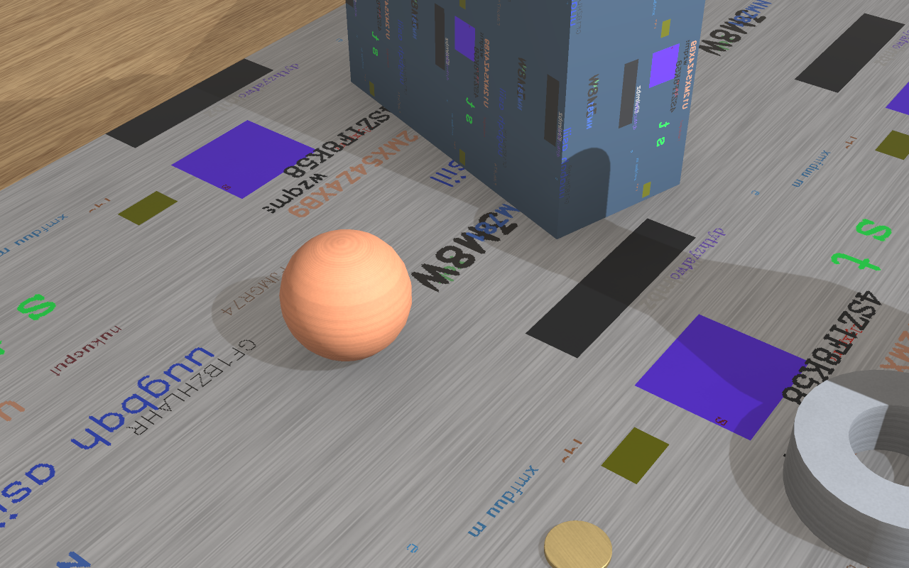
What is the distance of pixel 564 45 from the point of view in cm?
39.0

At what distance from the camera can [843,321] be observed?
15.84 inches

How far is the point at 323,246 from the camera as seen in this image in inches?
14.46

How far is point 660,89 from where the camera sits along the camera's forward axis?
42.8 cm

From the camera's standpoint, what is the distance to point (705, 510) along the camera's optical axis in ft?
1.110

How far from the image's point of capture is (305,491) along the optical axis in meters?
0.344

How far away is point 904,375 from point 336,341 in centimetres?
17.3

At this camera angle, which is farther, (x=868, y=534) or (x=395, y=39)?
(x=395, y=39)

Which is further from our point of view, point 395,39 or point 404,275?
point 395,39

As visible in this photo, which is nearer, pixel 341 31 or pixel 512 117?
pixel 512 117

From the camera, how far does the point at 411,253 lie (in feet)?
1.422

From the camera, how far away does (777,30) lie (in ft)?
1.872

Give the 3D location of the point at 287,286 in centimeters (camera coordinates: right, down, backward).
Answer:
(-5.3, 0.1, -36.9)

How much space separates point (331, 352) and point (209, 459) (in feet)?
0.163

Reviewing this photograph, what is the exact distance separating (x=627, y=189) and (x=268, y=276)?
139 mm

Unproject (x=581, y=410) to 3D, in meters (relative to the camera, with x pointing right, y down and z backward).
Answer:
(0.040, 0.040, -0.370)

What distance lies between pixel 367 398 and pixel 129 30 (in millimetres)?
1934
